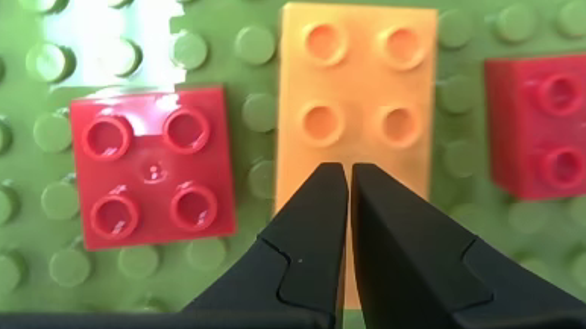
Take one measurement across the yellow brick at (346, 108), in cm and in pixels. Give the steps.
Real size: about 3.3 cm
Edges: (279, 106), (433, 112)
Size in the image = sqrt((433 - 279)^2 + (112 - 106)^2) = 154 px
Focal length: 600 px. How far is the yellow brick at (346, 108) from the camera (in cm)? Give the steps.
Distance from the camera = focal length * real size / size in the image = 600 * 3.3 / 154 = 12.9 cm
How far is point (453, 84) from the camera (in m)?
0.155
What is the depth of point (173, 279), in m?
0.152
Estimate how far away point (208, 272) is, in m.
0.152
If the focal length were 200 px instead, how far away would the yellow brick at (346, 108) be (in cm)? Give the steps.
Distance from the camera = focal length * real size / size in the image = 200 * 3.3 / 154 = 4.3 cm
